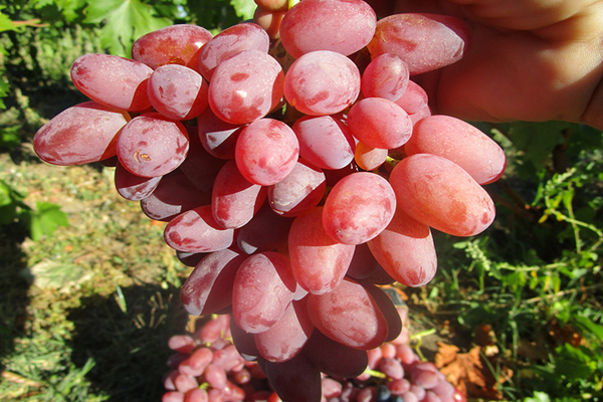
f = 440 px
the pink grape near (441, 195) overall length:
3.2 cm.
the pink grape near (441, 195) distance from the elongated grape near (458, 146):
2.0 cm.
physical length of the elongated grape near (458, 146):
3.0 cm.
